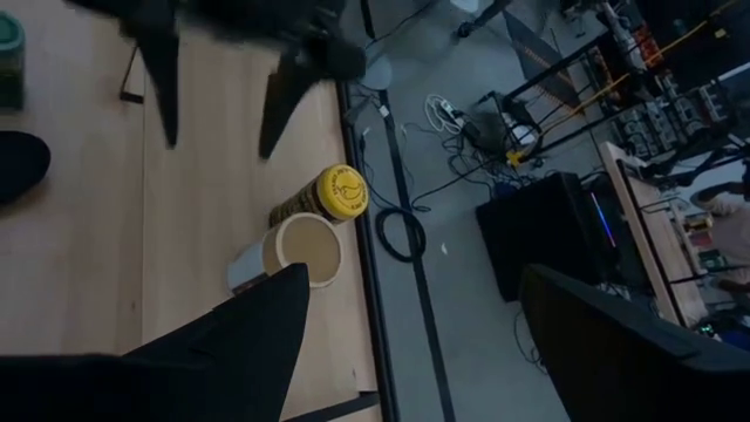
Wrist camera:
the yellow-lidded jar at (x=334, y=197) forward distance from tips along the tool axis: 0.21 m
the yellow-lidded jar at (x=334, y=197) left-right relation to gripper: left
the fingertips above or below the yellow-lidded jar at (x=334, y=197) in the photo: below
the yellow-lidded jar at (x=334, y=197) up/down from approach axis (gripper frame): down by 0.05 m
